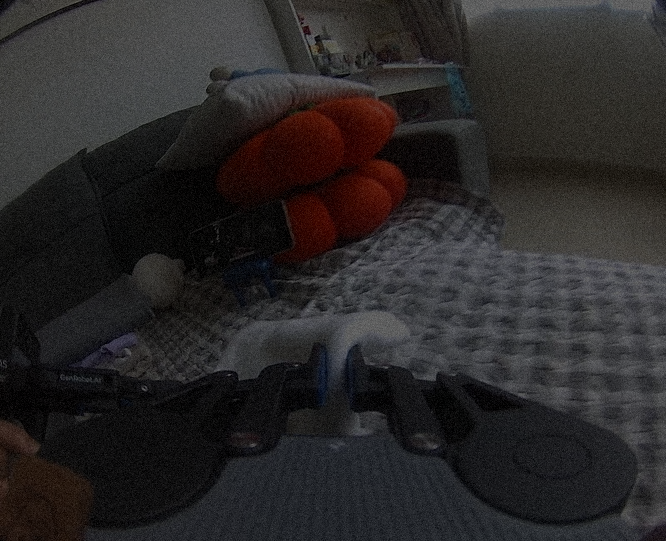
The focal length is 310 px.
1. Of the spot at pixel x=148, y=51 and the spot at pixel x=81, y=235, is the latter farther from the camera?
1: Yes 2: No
2
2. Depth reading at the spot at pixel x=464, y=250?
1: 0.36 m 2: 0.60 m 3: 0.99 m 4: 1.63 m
1
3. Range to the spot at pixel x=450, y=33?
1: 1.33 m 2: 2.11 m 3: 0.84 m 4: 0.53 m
1
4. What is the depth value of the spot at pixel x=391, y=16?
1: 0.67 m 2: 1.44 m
2
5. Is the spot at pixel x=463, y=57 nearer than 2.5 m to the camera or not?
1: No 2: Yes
2
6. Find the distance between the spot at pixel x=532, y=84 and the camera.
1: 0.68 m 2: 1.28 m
2
